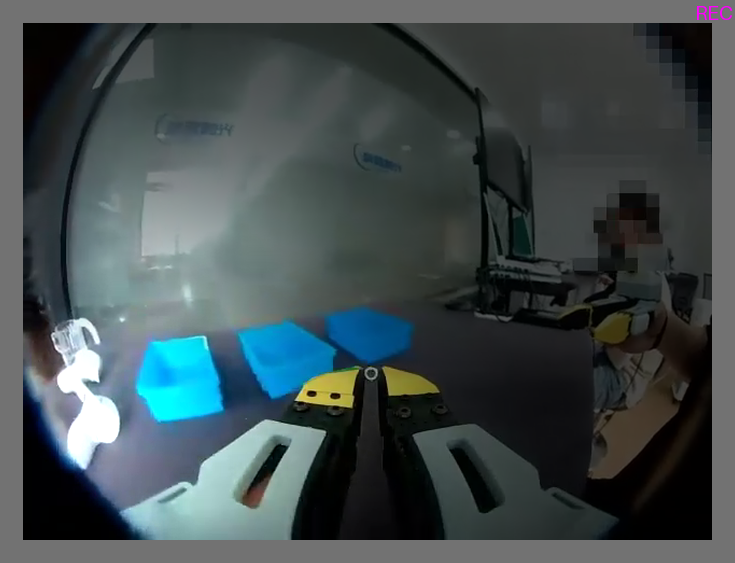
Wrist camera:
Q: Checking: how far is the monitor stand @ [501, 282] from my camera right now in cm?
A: ~67.3 cm
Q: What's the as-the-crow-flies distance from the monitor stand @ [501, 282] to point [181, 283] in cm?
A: ~92.8 cm
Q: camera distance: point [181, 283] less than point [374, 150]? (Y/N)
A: Y
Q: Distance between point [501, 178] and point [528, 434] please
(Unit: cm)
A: ~77.5 cm
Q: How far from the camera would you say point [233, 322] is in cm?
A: ~51.2 cm
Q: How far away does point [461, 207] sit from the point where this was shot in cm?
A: ~117.4 cm
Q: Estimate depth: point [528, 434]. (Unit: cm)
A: ~16.8 cm
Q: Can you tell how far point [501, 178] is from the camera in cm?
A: ~67.2 cm
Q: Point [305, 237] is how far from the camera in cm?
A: ~62.4 cm
